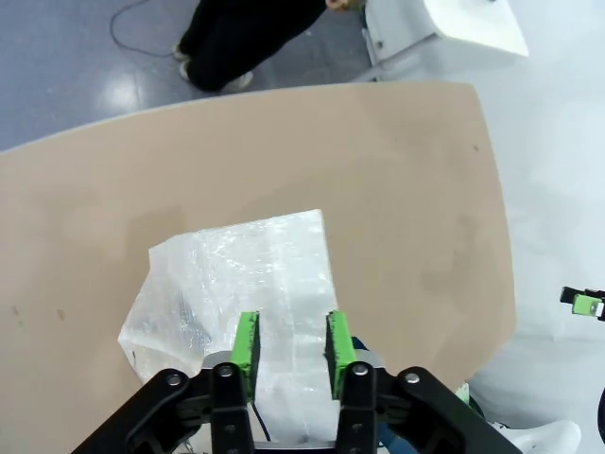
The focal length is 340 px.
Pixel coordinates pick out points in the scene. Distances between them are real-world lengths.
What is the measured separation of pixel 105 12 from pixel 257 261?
1.613 m

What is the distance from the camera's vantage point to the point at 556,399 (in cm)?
120.4

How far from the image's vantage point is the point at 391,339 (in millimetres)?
512

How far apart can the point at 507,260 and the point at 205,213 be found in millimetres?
656

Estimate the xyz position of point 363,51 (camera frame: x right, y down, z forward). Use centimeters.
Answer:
(31.3, -113.3, 176.5)

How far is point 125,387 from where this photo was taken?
1.077 ft

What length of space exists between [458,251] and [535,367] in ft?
3.924

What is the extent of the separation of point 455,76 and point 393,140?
3.775ft

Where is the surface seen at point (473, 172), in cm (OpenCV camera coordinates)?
(33.3, -14.8, 63.3)

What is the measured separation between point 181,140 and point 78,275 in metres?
0.193

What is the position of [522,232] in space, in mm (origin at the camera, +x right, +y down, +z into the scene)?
(904, -56, 1264)

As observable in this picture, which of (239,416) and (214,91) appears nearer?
(239,416)

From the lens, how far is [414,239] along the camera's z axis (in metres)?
0.540

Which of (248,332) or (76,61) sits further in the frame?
(76,61)

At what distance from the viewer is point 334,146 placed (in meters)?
0.469

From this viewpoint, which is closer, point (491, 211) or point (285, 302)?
point (285, 302)

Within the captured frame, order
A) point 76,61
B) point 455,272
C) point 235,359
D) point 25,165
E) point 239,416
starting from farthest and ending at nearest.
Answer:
point 76,61 > point 455,272 > point 25,165 > point 235,359 > point 239,416

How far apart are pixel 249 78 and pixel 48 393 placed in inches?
56.54

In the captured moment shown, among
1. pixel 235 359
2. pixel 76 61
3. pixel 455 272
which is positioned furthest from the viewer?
pixel 76 61

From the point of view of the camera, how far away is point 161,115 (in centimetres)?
35.5

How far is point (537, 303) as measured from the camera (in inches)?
49.46

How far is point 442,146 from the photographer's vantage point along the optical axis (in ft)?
1.927

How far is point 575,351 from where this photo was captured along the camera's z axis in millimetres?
1117
